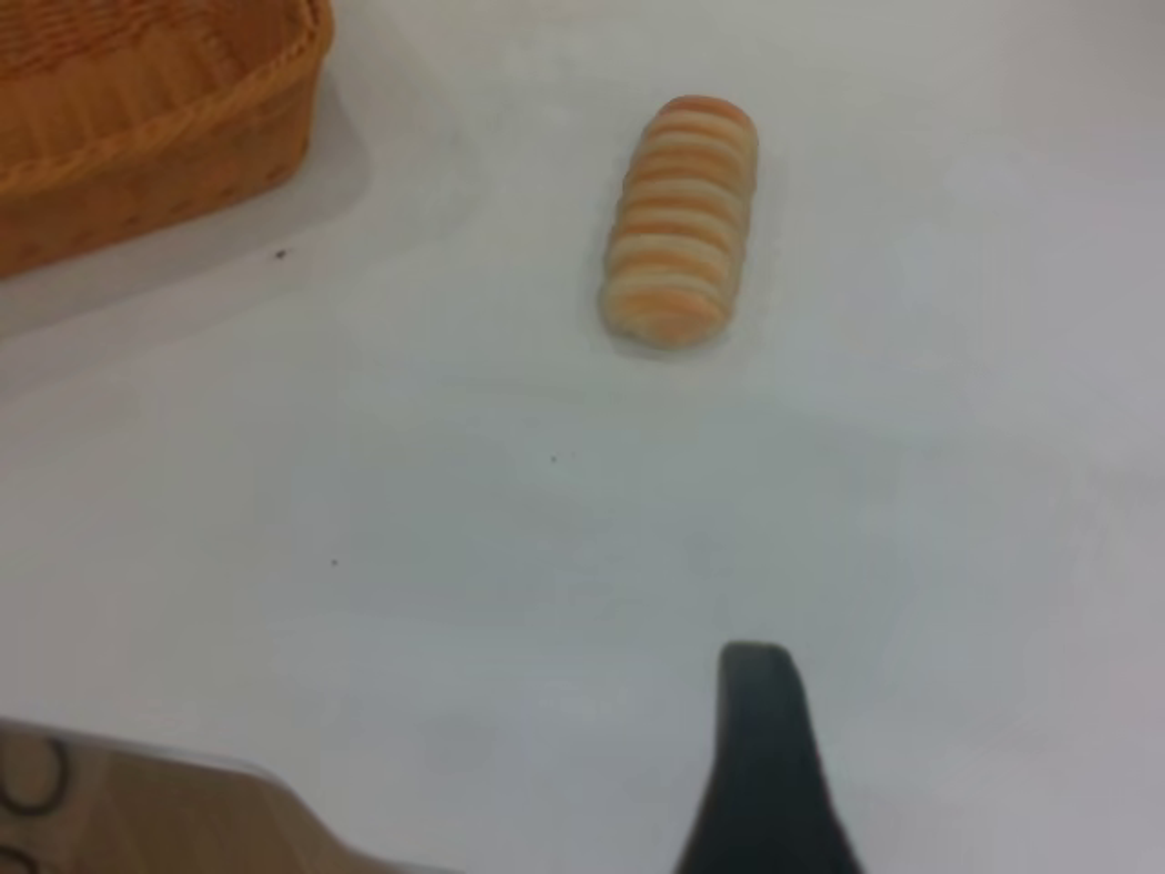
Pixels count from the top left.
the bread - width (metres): 0.06
